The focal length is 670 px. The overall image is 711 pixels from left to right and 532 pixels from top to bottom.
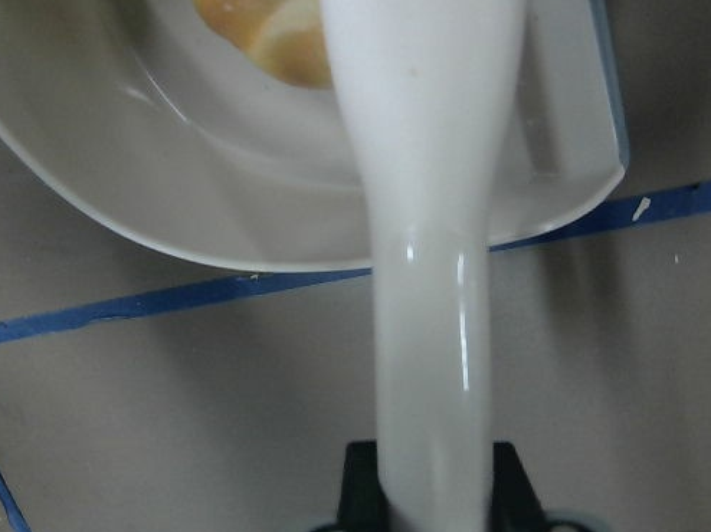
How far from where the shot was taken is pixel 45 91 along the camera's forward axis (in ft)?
0.63

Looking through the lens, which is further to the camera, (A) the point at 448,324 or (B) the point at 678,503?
(B) the point at 678,503

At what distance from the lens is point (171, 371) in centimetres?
28.7

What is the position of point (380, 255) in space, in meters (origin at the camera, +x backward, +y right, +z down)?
(-0.130, 0.005, -0.002)

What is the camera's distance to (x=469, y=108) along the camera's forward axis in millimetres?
118

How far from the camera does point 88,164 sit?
19.2 cm

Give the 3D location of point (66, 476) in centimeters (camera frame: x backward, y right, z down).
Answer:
(-33.2, -14.0, 10.2)

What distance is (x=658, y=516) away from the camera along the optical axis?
9.71 inches

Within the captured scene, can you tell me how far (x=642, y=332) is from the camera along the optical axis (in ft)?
0.73

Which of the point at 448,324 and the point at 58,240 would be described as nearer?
the point at 448,324

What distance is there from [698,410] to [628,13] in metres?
0.13

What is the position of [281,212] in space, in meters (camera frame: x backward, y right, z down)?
(-0.212, -0.023, -0.017)

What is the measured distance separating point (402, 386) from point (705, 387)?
0.480ft

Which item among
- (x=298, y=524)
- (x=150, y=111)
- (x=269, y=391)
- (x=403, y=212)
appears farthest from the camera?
(x=298, y=524)

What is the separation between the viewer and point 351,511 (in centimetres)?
12.8

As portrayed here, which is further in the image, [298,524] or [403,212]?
[298,524]

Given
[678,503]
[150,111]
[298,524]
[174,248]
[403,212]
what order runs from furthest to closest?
1. [298,524]
2. [678,503]
3. [150,111]
4. [174,248]
5. [403,212]

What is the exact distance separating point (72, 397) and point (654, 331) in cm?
24.8

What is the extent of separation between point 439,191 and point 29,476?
1.000 ft

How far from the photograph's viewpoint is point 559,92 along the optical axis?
195mm

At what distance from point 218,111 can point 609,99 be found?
5.02 inches

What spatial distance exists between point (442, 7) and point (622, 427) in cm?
18.0

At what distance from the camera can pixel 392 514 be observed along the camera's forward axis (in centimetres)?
13.0
